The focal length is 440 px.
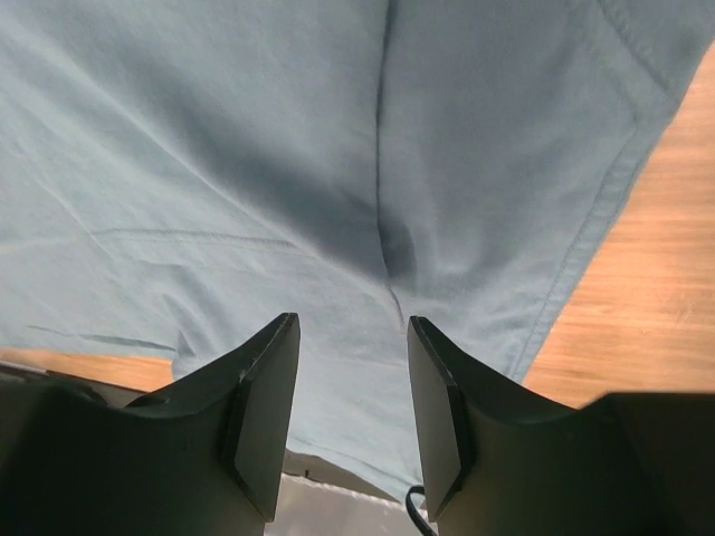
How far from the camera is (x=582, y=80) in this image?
0.393 feet

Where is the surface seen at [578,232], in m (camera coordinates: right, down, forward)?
(0.078, -0.012, 0.154)

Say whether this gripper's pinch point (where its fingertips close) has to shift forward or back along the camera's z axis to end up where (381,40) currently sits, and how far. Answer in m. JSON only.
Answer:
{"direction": "back", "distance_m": 0.020}

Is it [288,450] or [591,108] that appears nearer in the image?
[591,108]

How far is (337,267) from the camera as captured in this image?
19.6 centimetres

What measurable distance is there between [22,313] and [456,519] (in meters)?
0.469

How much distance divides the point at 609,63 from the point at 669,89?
0.057 ft

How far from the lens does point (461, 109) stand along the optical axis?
0.136 meters

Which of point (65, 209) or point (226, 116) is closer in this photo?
point (226, 116)

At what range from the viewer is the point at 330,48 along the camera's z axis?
136 millimetres

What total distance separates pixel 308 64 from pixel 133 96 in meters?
0.076

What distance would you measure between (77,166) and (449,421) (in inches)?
8.72

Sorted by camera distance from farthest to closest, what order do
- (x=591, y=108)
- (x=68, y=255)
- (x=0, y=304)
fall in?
(x=0, y=304) → (x=68, y=255) → (x=591, y=108)

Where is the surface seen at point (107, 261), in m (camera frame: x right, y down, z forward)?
(-0.162, -0.004, 0.280)

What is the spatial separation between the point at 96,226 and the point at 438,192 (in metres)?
0.202

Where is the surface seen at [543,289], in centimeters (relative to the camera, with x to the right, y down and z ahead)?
(7.5, 0.9, 17.8)

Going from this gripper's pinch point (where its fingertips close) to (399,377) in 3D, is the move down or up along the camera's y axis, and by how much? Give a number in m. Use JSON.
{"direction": "down", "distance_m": 0.049}

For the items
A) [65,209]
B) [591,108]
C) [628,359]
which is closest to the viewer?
[591,108]

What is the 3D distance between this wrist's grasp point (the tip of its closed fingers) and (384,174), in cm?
5.6

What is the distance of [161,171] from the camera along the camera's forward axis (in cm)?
19.8

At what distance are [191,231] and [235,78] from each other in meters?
0.095

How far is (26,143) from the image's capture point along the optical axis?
216 millimetres

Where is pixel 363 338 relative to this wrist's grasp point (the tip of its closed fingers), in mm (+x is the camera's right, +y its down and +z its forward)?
(5, 22, 98)

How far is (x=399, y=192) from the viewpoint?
0.548ft

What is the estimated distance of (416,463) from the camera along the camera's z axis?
340 millimetres

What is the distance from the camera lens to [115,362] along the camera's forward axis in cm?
42.0
